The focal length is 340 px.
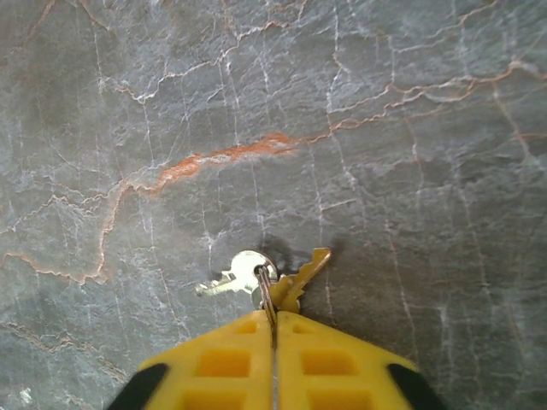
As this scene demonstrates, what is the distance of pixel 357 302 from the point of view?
0.082m

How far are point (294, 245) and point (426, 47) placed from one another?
56mm

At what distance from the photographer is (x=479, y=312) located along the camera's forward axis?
6.8cm

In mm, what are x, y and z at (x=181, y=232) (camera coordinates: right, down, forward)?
(-32, 10, 112)

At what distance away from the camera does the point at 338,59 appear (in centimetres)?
8.0

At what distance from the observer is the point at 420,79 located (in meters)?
0.071

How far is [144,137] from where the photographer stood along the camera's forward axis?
118mm

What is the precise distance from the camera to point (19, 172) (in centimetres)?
17.2

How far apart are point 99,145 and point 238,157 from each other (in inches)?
2.76

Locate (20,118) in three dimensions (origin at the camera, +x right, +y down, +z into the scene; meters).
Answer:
(-0.130, -0.042, 0.167)

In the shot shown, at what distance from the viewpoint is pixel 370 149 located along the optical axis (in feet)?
0.255

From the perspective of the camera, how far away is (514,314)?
2.58 inches

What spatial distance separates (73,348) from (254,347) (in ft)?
0.429

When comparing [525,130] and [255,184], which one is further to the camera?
[255,184]

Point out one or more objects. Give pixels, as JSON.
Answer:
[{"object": "thin key ring", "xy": [266, 286]}]

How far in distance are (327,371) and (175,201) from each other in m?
0.071

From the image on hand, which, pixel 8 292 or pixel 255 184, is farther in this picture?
pixel 8 292

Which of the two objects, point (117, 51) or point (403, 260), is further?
point (117, 51)
